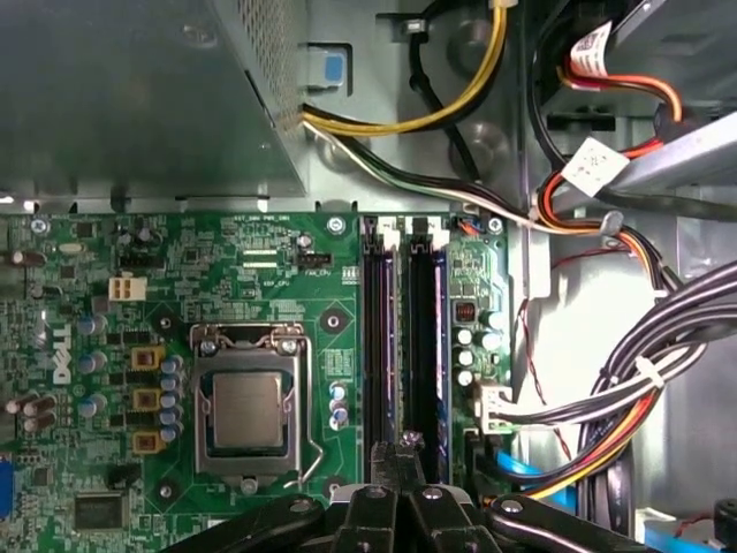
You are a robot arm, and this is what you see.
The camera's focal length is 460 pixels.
the green motherboard near [230, 266] camera distance: 206 mm
sensor-to-pixel [531, 371] distance: 204 mm
the green motherboard near [230, 266] distance from pixel [531, 371]: 143 mm
pixel [136, 262] distance from viewpoint: 200 mm
